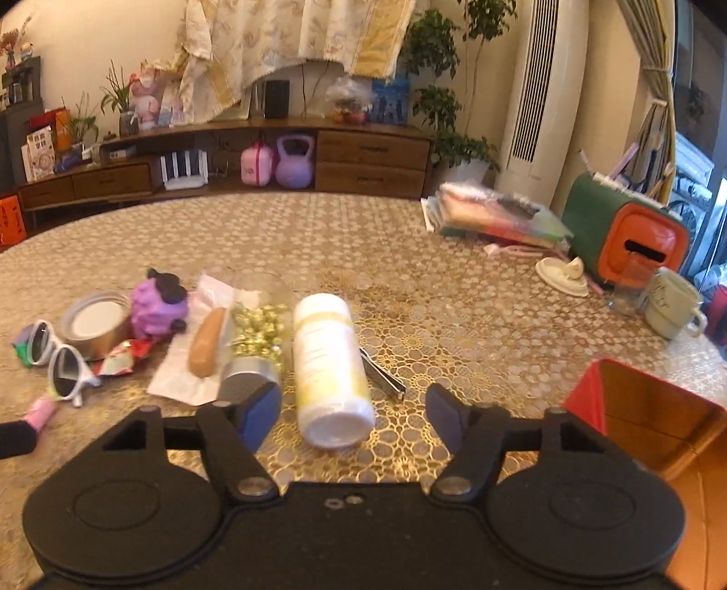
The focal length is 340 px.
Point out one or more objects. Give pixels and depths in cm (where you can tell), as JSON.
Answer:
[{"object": "green-orange box", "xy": [627, 232], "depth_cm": 34.3}, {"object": "mug", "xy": [673, 304]}, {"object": "white bottle", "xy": [332, 363], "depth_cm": 20.0}, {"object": "nail clipper", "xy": [382, 372], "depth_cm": 24.9}, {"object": "open red tin box", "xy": [645, 418]}]

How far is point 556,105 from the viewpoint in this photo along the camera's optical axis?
1.157 m

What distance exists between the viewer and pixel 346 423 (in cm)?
18.2

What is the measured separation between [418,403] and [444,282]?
0.176m

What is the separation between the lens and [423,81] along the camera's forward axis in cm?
139.4

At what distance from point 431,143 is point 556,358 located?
4.481 ft

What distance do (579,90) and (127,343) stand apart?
190.1 centimetres

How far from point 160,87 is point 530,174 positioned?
2003 mm

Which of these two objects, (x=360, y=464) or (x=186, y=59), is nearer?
(x=360, y=464)

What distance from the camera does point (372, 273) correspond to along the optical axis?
0.371 m

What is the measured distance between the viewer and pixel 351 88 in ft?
4.268

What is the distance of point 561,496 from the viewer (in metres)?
0.047

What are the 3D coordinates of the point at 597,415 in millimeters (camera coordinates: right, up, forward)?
(142, -62, 155)

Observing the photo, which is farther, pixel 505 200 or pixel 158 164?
pixel 158 164

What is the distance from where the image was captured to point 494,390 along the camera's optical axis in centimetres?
24.9

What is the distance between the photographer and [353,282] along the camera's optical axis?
35.1cm

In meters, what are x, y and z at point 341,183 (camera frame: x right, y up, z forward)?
(-0.067, 0.577, 1.466)

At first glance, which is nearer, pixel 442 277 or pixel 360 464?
pixel 360 464
